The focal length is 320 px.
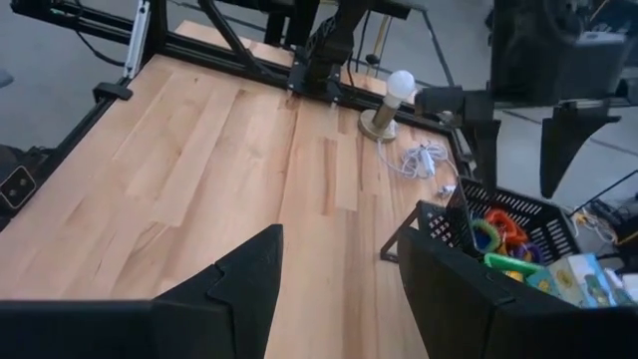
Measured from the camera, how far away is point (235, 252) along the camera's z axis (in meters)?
0.080

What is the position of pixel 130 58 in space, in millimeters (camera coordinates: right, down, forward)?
(-370, -244, 635)

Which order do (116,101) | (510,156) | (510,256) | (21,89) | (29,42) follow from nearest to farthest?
1. (510,256)
2. (116,101)
3. (21,89)
4. (29,42)
5. (510,156)

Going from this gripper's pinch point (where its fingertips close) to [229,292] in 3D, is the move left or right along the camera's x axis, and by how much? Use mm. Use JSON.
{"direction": "left", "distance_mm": 27}

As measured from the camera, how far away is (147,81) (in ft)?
2.113

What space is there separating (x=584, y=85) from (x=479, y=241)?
223 mm

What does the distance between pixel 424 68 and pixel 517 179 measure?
1.386 meters

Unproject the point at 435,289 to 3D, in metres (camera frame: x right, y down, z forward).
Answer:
(0.029, 0.027, 0.080)

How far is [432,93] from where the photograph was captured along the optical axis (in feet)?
0.879

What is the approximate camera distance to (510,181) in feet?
7.479

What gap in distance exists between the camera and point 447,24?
4.111 meters

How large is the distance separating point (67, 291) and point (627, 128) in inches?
191.98

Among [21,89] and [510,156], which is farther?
[510,156]

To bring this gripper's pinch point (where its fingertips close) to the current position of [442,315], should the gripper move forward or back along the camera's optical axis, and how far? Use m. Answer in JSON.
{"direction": "back", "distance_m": 0.032}

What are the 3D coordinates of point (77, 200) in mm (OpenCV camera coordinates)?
(-334, 27, 446)

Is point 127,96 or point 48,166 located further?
point 127,96

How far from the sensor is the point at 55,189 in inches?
17.62

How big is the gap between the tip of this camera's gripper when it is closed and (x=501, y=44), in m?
0.244

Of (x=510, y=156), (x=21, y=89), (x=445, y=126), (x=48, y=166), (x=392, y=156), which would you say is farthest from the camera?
(x=510, y=156)

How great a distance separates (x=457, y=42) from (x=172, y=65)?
3.909 m

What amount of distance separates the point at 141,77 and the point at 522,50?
660 millimetres

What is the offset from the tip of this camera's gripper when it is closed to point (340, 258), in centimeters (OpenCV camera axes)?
(2.6, 10.2, 39.4)

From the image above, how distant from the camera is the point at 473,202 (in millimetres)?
430

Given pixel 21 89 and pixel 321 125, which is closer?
pixel 321 125

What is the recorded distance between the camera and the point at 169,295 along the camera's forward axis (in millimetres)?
60

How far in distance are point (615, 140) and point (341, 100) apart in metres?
3.843

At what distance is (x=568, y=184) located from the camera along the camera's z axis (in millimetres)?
2452
